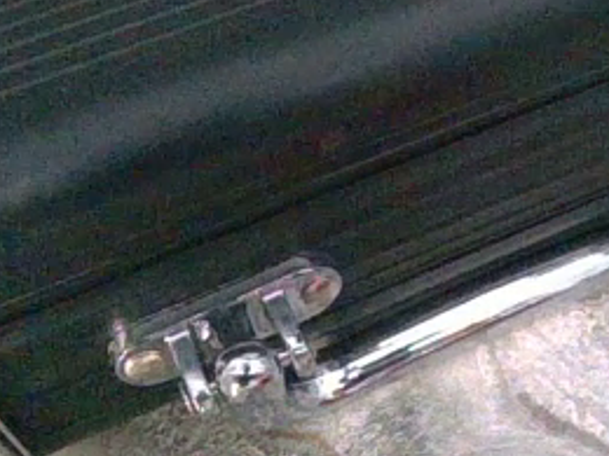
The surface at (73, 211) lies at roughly 12.1 centimetres from the camera.
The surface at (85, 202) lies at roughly 12.1 centimetres from the camera.
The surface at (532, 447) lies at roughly 15.5 centimetres from the camera.
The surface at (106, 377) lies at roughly 14.4 centimetres from the camera.
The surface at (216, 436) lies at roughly 16.9 centimetres from the camera.
